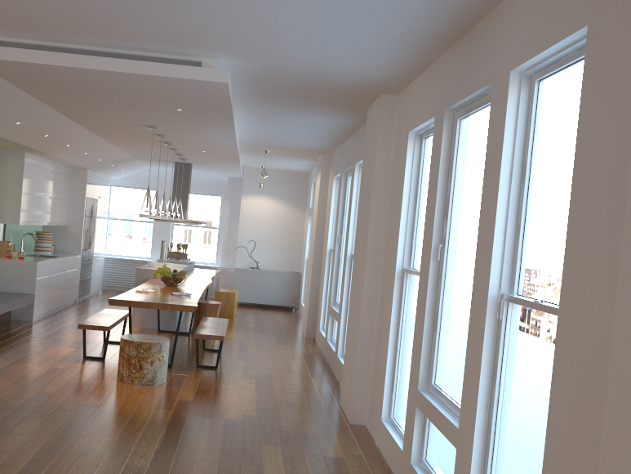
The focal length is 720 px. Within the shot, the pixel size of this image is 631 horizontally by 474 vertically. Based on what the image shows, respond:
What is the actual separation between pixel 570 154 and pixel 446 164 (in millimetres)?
1524

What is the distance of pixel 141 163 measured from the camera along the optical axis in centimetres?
1320

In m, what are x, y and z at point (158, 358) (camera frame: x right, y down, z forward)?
(-1.45, 1.12, 6.65)

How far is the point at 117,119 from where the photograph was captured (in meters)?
7.50

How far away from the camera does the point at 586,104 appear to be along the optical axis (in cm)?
249

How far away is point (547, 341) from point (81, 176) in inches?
418

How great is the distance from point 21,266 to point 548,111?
825cm

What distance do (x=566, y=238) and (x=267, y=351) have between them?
22.6 ft

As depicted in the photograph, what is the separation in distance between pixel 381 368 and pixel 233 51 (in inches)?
101

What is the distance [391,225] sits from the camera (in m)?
5.65

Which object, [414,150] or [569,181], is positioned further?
[414,150]

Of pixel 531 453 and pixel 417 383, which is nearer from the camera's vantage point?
pixel 531 453

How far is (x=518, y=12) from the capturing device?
3.24m

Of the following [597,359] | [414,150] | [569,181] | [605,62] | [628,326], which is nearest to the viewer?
[628,326]

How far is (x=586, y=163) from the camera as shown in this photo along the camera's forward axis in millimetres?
2445

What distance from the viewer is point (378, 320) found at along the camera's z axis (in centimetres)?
581

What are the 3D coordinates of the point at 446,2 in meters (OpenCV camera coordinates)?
(0.64, -1.14, 3.57)

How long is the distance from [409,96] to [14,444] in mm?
3658

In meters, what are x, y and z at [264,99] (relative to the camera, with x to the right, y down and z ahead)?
(-0.47, -1.25, 6.60)

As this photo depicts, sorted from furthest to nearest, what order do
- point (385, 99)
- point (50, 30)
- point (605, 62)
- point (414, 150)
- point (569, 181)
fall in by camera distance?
point (385, 99) > point (414, 150) > point (50, 30) > point (569, 181) > point (605, 62)

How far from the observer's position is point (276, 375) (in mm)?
7626

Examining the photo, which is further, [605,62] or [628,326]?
[605,62]

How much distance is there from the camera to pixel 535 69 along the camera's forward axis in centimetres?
316
